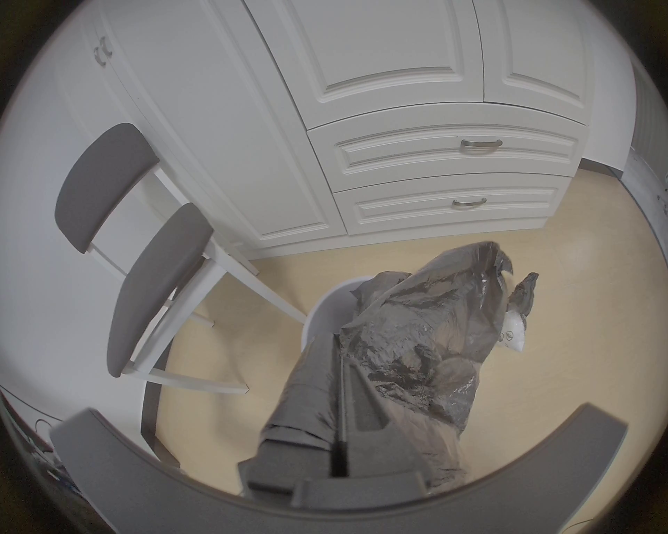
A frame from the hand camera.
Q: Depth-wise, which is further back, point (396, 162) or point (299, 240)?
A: point (299, 240)
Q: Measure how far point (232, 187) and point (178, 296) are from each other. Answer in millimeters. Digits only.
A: 379
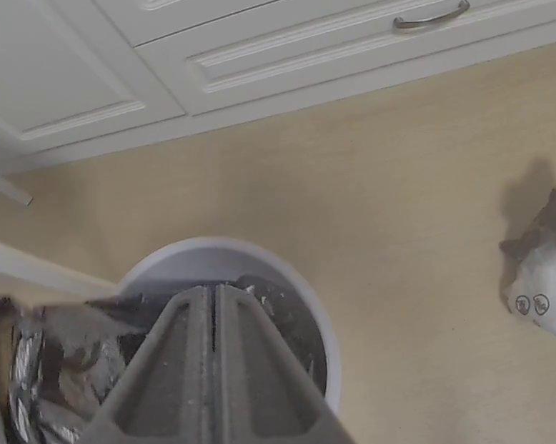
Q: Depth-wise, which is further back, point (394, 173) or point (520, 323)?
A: point (394, 173)
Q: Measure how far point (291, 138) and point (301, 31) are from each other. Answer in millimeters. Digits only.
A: 211
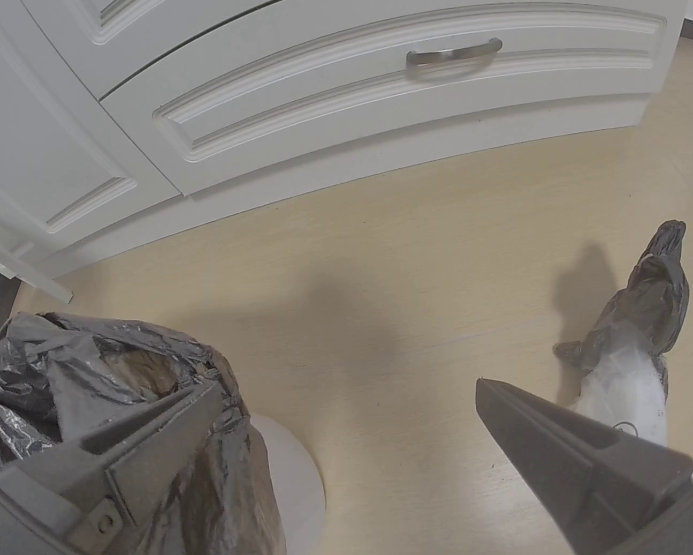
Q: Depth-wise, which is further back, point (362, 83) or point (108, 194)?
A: point (108, 194)
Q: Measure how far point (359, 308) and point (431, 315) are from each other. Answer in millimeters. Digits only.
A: 80
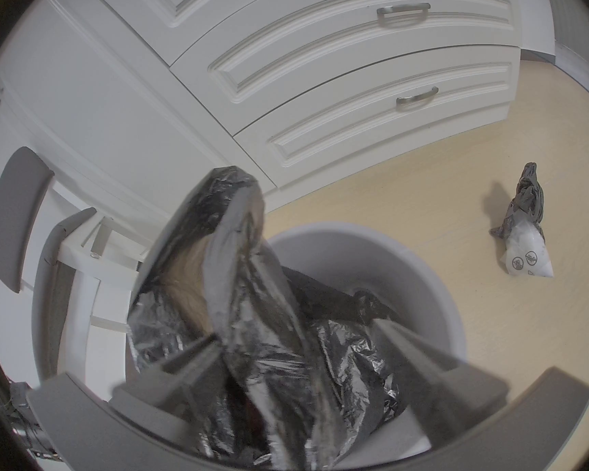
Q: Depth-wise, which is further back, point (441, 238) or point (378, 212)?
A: point (378, 212)
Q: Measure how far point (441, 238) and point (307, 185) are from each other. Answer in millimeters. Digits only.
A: 359
